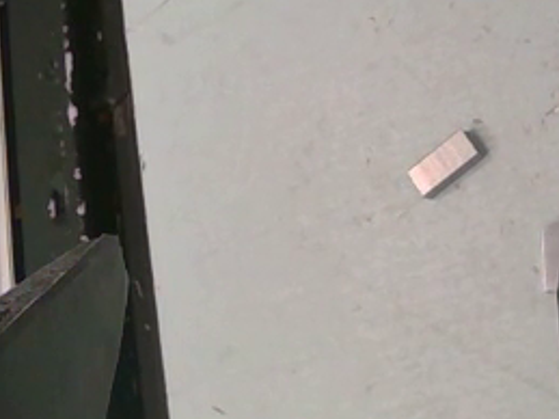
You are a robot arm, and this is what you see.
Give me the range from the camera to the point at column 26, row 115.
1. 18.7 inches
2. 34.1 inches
1
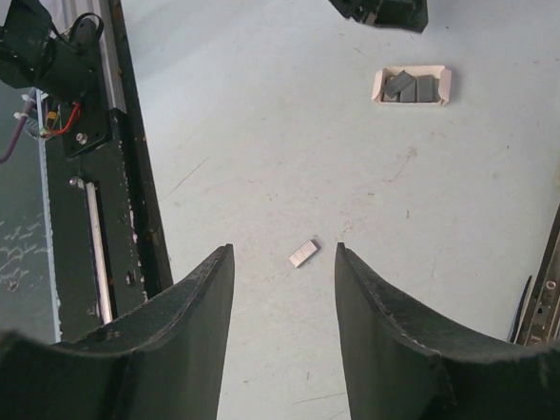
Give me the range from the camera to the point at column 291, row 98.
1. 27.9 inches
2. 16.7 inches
2
